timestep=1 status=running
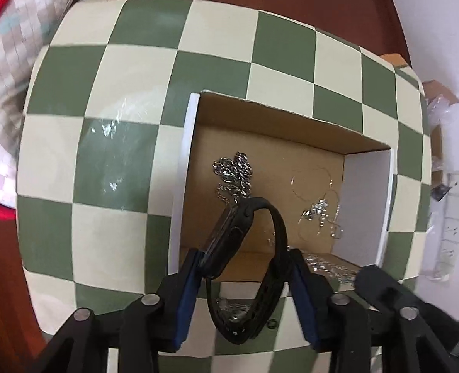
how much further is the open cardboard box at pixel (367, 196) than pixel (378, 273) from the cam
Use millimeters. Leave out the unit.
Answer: 100
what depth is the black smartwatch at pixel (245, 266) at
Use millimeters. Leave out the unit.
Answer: 185
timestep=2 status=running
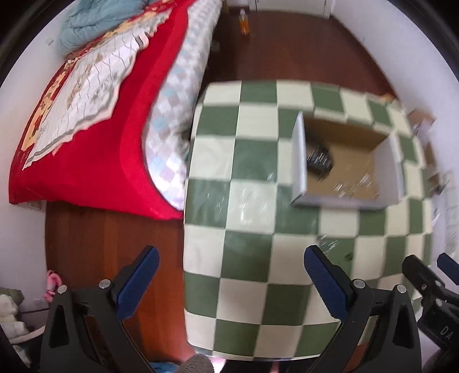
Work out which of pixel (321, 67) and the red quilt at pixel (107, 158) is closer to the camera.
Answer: red quilt at pixel (107, 158)
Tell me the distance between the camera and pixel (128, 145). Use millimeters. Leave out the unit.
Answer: 279
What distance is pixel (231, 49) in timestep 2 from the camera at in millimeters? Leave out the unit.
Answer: 950
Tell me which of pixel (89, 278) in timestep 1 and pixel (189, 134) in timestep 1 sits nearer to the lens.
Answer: pixel (189, 134) in timestep 1
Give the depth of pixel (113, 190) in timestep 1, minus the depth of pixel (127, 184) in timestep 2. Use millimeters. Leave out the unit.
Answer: -125
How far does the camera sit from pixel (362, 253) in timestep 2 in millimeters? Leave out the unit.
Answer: 231
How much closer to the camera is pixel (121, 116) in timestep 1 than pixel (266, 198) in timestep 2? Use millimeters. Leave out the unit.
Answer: 81
